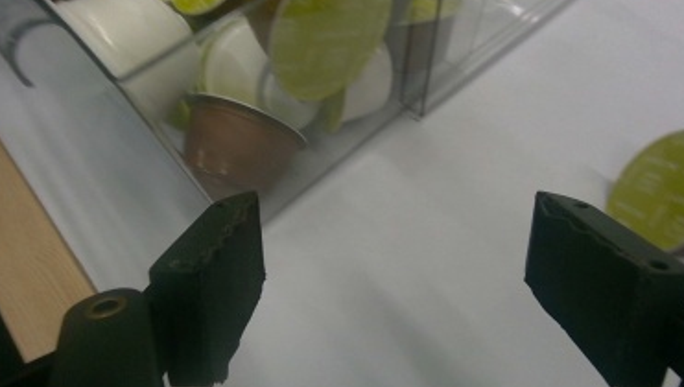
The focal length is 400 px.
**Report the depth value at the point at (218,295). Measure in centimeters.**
Approx. 6.9 cm.

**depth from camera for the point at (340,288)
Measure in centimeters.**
Approx. 16.6 cm.

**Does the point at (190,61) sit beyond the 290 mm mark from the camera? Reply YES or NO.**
NO.

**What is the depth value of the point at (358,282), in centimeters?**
Approx. 16.7 cm.

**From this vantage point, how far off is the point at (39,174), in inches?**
Approx. 8.2 in.

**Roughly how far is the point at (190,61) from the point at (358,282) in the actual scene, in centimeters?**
Approx. 10.8 cm.

